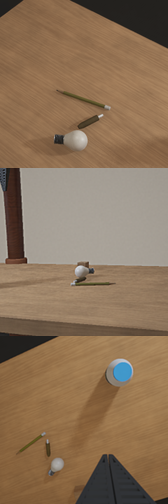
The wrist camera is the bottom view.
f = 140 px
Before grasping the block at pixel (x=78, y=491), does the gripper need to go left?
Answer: Yes
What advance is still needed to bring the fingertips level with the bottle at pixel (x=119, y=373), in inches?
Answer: 4
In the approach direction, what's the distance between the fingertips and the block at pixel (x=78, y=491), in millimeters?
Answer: 214
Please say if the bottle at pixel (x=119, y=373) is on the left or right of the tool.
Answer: right
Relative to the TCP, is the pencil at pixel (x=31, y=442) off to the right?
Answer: No
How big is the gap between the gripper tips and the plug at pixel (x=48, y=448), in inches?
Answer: 11
